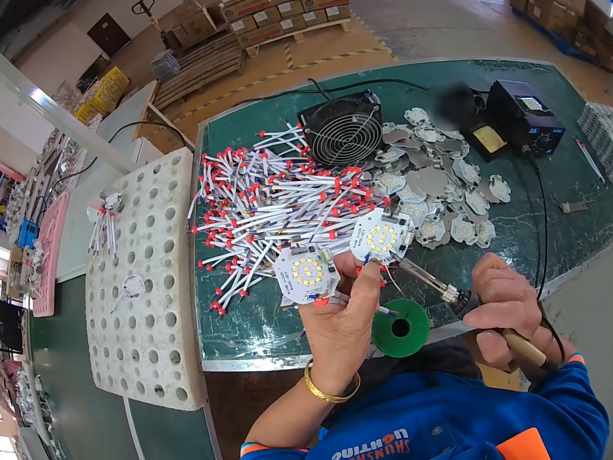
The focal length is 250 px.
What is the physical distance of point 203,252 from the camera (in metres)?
0.439

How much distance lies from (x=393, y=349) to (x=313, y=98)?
52.0 cm

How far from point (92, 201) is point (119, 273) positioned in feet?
0.755

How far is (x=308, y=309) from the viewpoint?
0.201 metres

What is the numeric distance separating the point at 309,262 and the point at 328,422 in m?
0.339

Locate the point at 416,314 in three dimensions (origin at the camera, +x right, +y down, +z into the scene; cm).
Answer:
(12.7, 9.6, 25.7)

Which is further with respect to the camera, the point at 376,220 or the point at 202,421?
the point at 202,421

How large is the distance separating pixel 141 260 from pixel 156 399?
0.285m

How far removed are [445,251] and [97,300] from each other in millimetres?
734

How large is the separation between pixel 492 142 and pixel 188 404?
0.713 meters

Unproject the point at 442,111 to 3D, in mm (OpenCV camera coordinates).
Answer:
(264, -231, 397)

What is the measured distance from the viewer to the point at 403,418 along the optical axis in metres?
0.217

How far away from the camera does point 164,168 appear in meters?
0.512

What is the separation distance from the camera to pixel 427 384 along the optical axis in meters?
0.317

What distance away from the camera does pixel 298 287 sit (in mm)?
178

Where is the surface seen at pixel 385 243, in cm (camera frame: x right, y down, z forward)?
(6.3, 1.1, 19.5)

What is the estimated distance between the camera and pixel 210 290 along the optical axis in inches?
16.37

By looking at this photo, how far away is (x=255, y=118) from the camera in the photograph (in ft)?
1.764

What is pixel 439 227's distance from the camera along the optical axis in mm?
341
